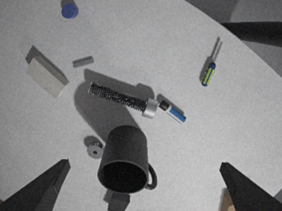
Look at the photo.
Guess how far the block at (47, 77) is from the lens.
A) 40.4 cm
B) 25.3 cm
B
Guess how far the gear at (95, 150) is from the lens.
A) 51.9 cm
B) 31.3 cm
B
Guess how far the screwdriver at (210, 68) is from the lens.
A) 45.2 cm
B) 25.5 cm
B
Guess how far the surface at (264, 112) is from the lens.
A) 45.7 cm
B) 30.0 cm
B
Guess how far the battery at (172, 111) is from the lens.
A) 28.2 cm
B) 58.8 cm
A
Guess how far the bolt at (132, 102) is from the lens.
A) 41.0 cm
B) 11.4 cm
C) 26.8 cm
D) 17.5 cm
C
